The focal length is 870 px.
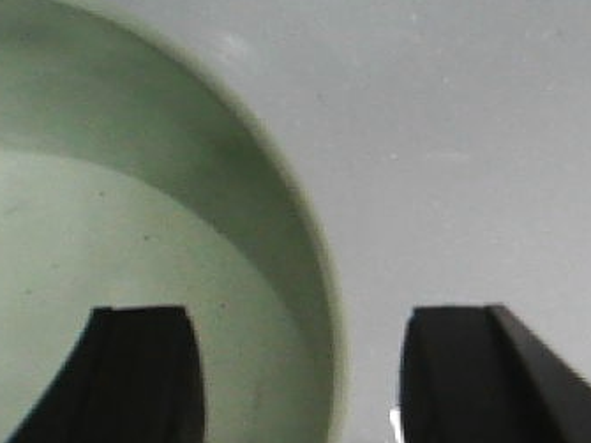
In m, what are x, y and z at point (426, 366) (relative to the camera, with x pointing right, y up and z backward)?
(0.015, -0.016, -0.100)

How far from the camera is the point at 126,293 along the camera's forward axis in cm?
20.4

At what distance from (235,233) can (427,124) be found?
0.052m

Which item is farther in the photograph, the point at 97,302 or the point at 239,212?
the point at 97,302

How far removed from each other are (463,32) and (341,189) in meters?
0.046

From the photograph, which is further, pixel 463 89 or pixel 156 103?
pixel 463 89

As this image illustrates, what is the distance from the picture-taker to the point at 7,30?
15.5 centimetres

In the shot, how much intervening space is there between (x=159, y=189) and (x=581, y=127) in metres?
0.096

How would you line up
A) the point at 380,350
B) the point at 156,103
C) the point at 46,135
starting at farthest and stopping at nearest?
1. the point at 380,350
2. the point at 46,135
3. the point at 156,103

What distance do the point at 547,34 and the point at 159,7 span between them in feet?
0.290

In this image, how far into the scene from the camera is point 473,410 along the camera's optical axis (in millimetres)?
93

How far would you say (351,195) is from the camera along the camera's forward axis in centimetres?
20.5

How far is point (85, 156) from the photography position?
191mm

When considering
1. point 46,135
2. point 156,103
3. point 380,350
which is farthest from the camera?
point 380,350

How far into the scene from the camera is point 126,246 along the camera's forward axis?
201 mm

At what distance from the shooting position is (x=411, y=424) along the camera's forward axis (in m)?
0.106

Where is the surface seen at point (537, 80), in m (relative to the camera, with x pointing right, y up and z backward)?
(0.055, 0.032, -0.196)

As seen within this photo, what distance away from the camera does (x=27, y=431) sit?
8.7 cm

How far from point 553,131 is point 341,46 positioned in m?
0.052

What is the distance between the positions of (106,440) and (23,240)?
0.126 m

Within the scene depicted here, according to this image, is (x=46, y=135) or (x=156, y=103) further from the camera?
(x=46, y=135)

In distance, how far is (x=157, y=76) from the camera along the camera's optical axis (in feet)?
0.514

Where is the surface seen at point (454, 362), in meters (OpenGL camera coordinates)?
(0.018, -0.016, -0.100)
